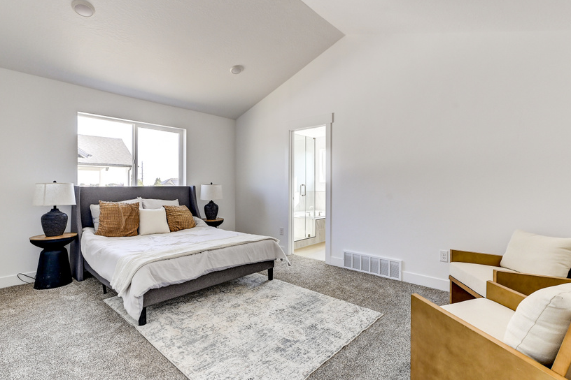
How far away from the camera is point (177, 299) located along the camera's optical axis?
305 cm

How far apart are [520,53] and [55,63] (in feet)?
16.2

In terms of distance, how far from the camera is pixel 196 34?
3379mm

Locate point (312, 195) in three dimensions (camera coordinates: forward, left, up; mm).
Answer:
(5973, -534, -98)

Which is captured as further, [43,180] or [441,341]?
[43,180]

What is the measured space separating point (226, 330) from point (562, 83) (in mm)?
3638

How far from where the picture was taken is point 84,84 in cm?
395

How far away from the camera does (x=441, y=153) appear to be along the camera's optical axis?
3.35 m

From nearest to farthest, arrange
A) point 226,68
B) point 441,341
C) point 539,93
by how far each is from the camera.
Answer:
point 441,341 < point 539,93 < point 226,68

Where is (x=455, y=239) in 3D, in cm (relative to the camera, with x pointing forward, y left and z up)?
(327, -184, -54)

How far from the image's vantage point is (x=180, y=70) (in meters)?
3.97

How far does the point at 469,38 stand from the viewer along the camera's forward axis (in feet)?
10.4

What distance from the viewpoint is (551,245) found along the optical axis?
7.82ft

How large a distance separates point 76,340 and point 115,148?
9.56ft

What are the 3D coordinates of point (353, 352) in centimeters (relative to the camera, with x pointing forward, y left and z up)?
(210, -47, -112)

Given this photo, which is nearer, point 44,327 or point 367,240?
point 44,327

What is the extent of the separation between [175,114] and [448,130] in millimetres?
4062

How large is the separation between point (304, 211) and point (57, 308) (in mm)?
3886

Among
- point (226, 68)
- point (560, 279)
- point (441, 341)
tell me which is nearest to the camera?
point (441, 341)

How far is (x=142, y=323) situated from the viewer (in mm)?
2508

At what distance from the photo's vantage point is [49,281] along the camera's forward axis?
340 cm

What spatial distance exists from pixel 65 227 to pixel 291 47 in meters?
3.58

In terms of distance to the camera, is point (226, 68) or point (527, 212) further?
point (226, 68)
